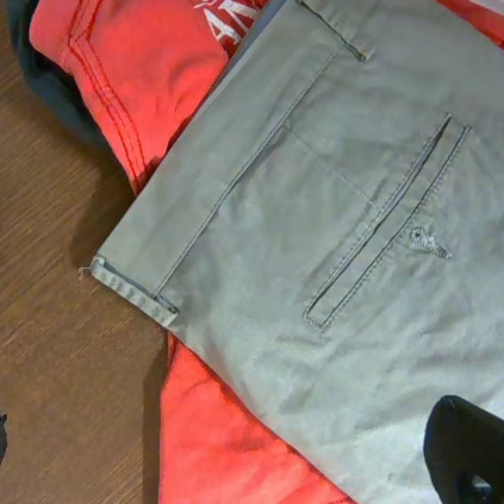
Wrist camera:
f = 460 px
Distance from the fingertips to the red garment at 142,56: 0.18 metres.
Distance from the fingertips to the welt back pocket: 0.17 metres.
Distance from the fingertips to the black fabric at 52,84: 0.18 metres.
